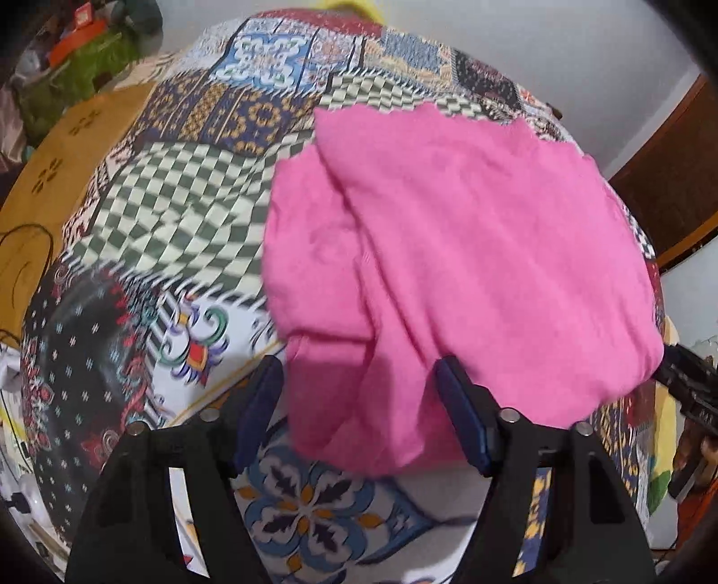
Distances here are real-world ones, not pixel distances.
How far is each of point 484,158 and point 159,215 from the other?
10.46 inches

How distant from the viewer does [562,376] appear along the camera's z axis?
0.11 metres

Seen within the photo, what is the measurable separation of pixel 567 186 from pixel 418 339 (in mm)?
192

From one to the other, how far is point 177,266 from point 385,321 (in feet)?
0.45

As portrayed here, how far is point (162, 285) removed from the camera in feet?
0.46

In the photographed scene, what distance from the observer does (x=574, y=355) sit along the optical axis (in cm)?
11.5

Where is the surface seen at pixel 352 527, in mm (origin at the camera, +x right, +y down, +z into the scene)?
(-3, 109, 93)

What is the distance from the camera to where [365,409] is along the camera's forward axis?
0.11 metres

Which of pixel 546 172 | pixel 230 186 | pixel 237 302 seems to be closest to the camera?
pixel 237 302

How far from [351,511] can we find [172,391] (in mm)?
110

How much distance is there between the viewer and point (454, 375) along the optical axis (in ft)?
0.32

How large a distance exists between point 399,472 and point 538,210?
0.18 m

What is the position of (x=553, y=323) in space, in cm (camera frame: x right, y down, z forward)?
(10.6, 1.8, 12.2)

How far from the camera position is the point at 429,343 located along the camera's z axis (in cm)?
11.9

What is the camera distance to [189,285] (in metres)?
0.14

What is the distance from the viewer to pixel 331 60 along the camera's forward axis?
0.29m

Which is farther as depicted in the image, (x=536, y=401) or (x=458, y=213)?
(x=458, y=213)

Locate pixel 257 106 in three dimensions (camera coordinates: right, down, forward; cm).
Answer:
(-12.5, -22.6, 26.5)

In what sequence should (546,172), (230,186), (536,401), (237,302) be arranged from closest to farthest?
(536,401)
(237,302)
(546,172)
(230,186)

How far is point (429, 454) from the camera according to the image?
10.2 centimetres

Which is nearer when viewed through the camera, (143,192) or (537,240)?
(537,240)

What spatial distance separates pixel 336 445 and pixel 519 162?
0.752 ft

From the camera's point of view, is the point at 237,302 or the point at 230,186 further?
the point at 230,186
